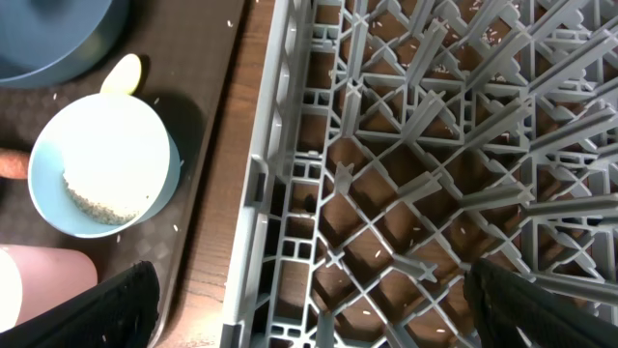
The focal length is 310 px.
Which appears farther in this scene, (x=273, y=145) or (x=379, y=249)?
(x=379, y=249)

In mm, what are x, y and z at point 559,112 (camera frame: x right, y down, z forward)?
(213, -50, 260)

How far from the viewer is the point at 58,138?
0.264 meters

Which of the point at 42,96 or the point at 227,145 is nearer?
the point at 227,145

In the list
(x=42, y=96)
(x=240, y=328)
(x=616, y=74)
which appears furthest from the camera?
(x=42, y=96)

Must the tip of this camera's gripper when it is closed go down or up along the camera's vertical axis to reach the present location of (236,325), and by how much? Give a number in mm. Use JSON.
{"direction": "down", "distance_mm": 54}

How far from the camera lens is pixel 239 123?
0.300 m

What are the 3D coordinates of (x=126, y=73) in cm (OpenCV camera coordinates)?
(-17.7, -9.7, 30.6)

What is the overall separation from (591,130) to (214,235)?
291 millimetres

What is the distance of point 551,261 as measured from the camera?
0.246 m

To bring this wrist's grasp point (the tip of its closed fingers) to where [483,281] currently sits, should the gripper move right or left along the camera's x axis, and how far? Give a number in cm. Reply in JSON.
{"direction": "right", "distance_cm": 5.0}

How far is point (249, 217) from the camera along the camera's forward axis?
7.16 inches

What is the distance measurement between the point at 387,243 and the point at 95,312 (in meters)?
0.227

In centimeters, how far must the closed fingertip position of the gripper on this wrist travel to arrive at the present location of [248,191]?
10.1

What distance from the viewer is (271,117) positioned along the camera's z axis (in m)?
0.199

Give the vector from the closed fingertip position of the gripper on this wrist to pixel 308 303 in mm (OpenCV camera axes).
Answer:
(2, 69, 155)

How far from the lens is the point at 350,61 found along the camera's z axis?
0.256 meters

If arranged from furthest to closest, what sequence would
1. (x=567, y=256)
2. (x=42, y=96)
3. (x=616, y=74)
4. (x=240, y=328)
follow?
(x=42, y=96) → (x=616, y=74) → (x=567, y=256) → (x=240, y=328)

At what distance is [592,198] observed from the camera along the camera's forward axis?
0.190m

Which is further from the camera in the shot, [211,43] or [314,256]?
[211,43]

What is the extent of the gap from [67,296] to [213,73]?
22.5cm

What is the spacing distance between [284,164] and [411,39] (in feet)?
0.585

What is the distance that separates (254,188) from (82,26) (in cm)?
30.1

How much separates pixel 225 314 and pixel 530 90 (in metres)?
0.296

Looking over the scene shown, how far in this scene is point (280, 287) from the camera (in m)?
0.263

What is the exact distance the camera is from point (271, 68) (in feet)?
0.654

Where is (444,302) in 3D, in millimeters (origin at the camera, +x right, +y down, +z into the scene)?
(114, 107, 256)
